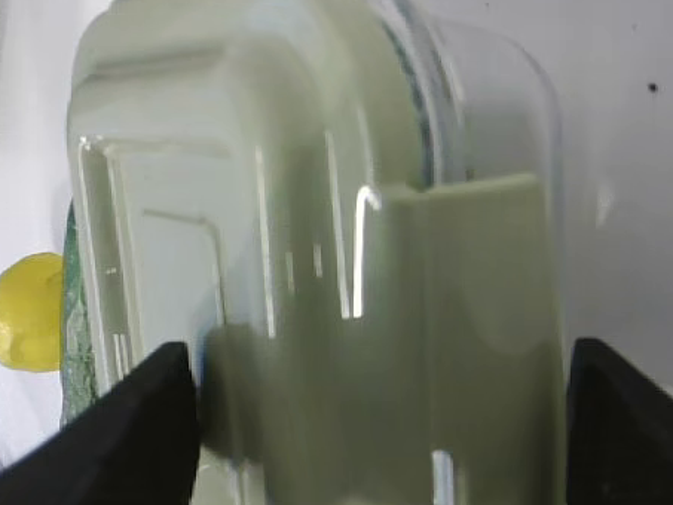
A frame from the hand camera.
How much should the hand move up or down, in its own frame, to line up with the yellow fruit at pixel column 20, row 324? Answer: 0.10m down
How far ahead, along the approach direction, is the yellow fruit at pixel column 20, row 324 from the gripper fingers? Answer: approximately 0.18m
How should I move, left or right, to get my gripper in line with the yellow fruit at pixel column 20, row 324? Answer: left
